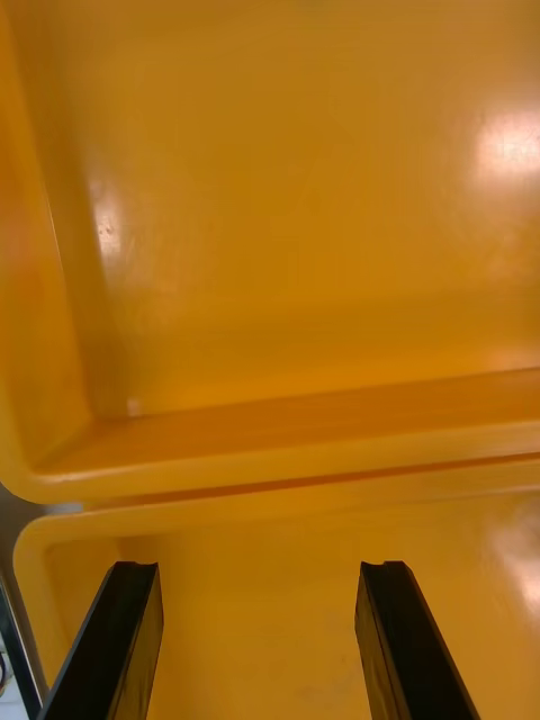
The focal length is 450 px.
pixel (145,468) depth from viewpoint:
20.3 centimetres
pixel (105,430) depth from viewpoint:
25.5 centimetres
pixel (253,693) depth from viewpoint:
29.4 centimetres
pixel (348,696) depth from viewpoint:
29.0 centimetres
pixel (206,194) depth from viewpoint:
24.0 centimetres
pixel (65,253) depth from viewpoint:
25.1 centimetres
